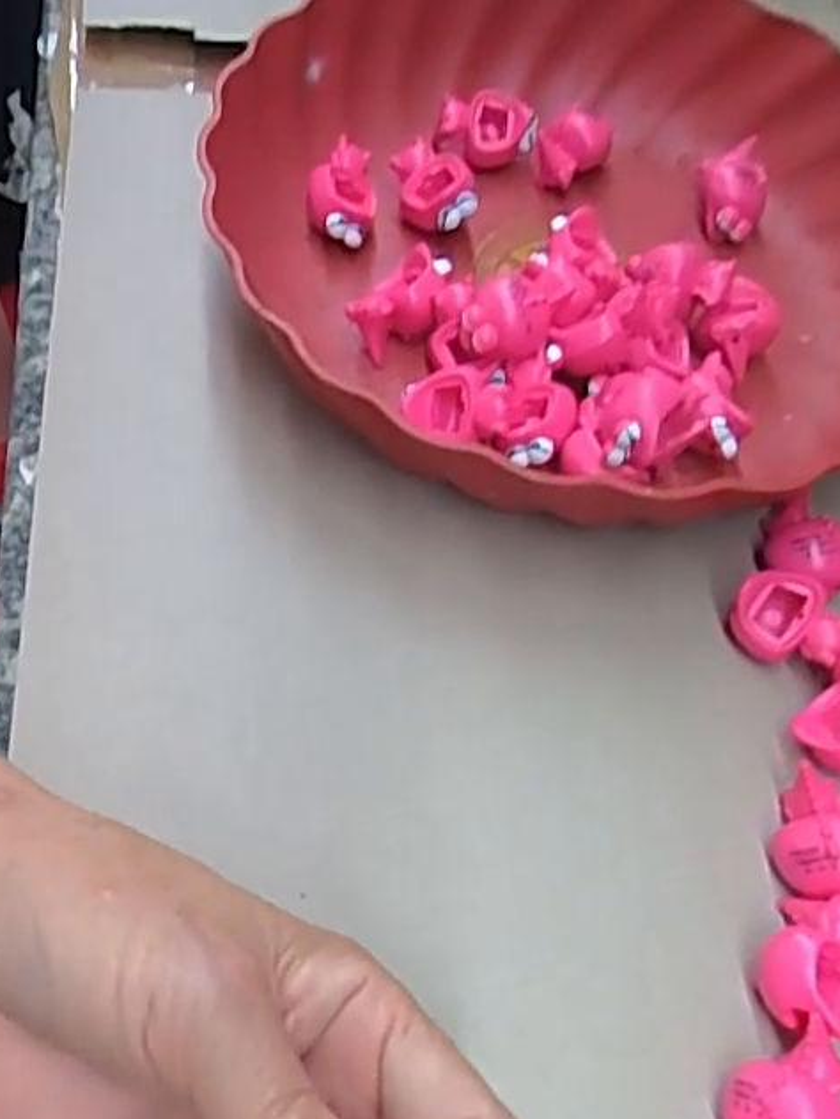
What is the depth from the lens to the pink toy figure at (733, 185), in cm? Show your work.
Edges: (737, 144), (737, 246)
Physical size across the line of sight ≈ 3.8 cm
Size in pixels = 246 - 144 = 102 px
Focal length ≈ 1020 px
Depth = focal length * physical size / size in pixels = 1020 * 3.8 / 102 = 38.0 cm
